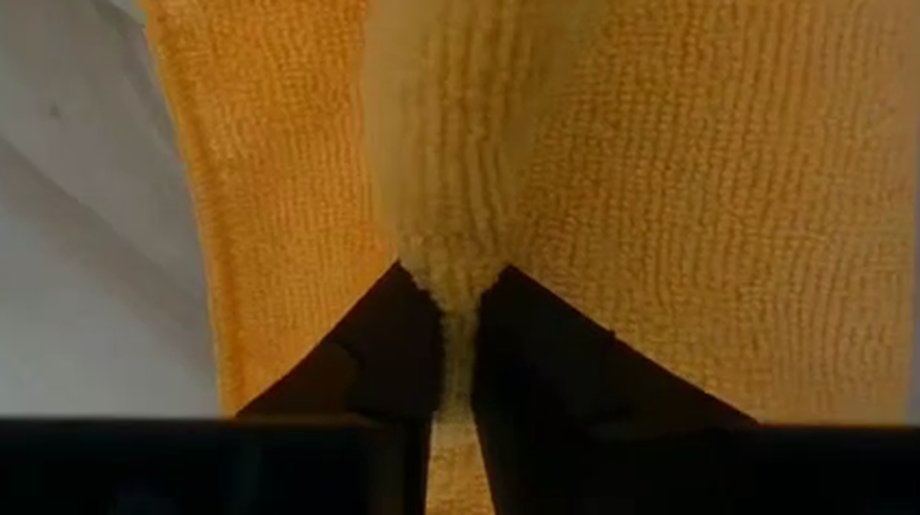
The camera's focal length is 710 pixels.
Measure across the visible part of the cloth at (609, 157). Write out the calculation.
Real span ≈ 13.8 cm
Opposite edges: (185, 157), (916, 157)
Apparent span = 916 - 185 = 731 px
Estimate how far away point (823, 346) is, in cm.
12.6
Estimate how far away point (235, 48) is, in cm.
14.5
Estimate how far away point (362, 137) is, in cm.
14.1
